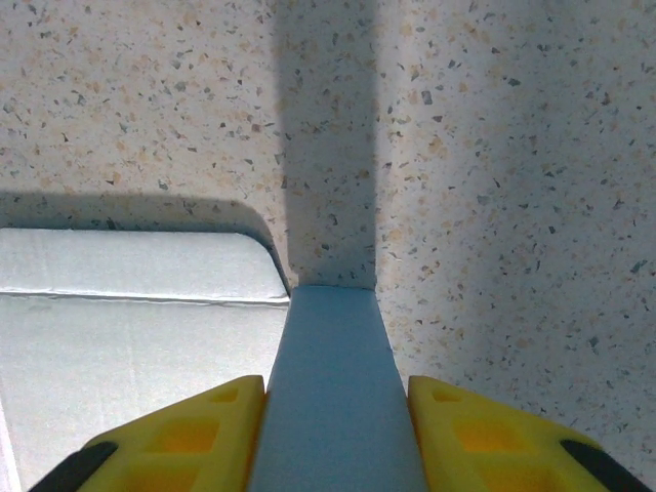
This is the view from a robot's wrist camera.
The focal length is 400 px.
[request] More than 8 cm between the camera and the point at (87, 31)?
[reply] yep
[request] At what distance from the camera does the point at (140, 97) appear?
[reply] 13.9 cm
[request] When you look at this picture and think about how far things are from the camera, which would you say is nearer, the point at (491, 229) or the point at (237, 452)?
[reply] the point at (237, 452)
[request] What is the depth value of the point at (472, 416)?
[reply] 7.0 cm
